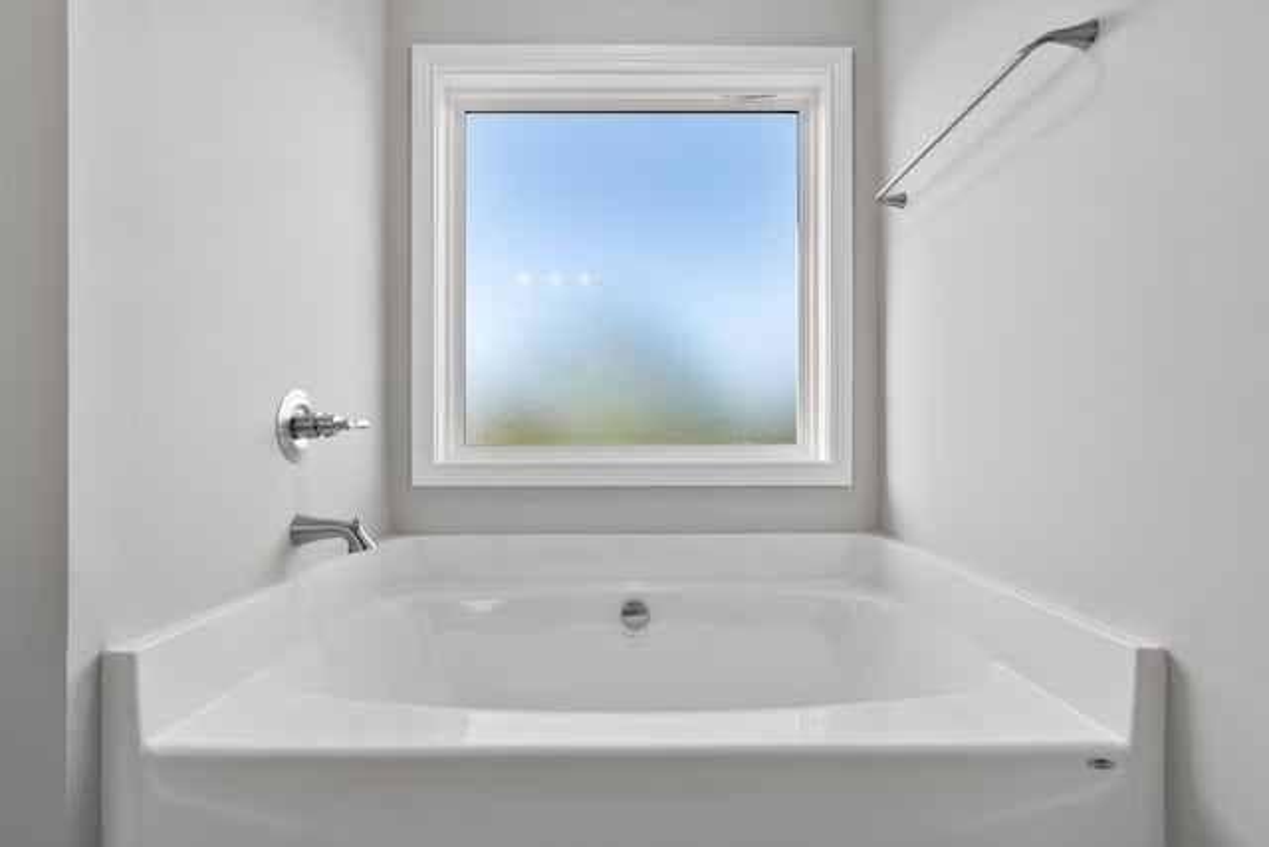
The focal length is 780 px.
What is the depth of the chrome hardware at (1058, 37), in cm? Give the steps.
Edges: (876, 201), (1091, 18)
Actual size ≈ 36.3 cm
Size in pixels = √((1091 − 876)² + (201 − 18)²) = 282 px
Distance from the camera = focal length × actual size ÷ size in pixels = 780 × 36.3 ÷ 282 = 100.4 cm
